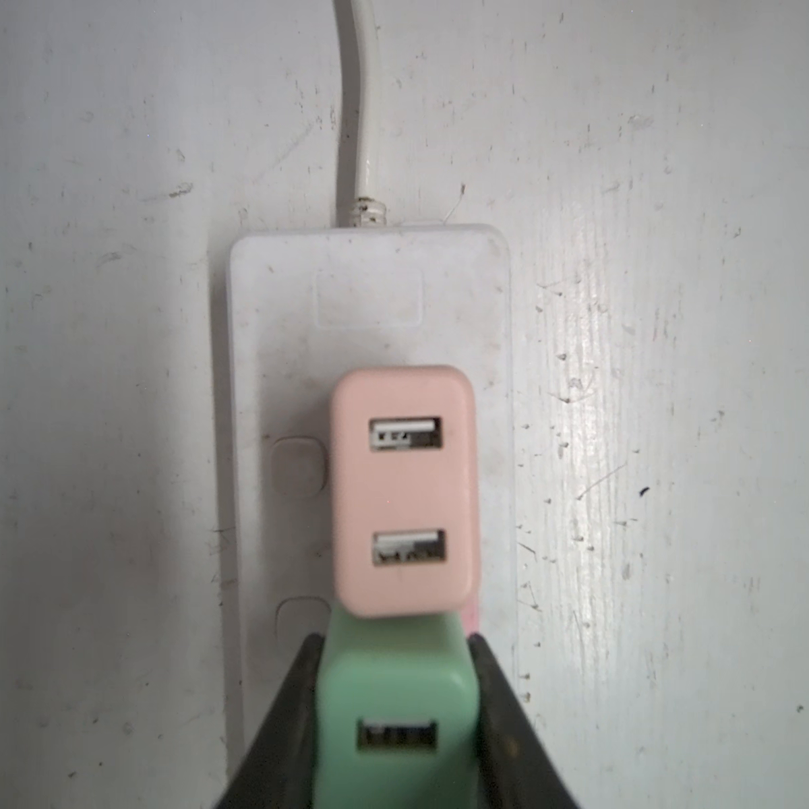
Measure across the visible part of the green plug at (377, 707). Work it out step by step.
Real size ~ 2.6 cm
Edge pixels: (313, 707), (478, 707)
Apparent size = 478 - 313 = 165 px
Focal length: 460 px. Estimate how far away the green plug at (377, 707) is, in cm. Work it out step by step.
Distance = focal length * real size / apparent size = 460 * 2.6 / 165 = 7.2 cm
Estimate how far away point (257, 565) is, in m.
0.126
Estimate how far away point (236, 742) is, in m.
0.157
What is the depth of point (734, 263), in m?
0.154
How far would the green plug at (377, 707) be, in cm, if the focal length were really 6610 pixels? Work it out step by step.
Distance = focal length * real size / apparent size = 6610 * 2.6 / 165 = 104.2 cm
